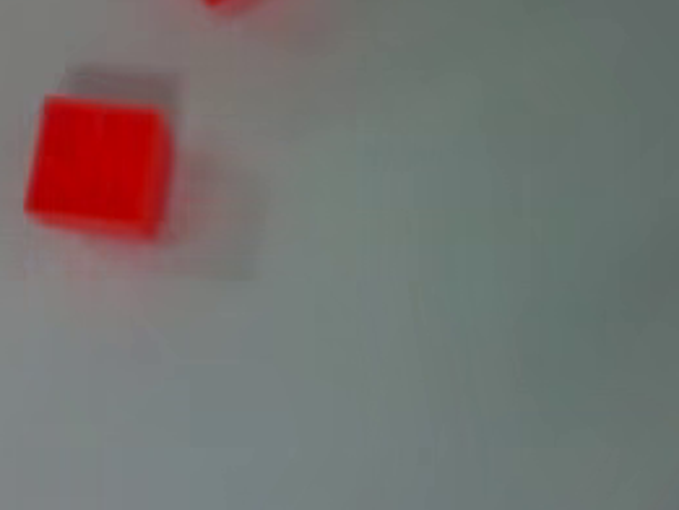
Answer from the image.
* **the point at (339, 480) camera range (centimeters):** 21
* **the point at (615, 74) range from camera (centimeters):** 22
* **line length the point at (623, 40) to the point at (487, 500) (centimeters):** 7
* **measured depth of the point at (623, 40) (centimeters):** 22
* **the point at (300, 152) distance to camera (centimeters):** 22
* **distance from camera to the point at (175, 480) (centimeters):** 21
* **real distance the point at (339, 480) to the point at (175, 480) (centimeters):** 2
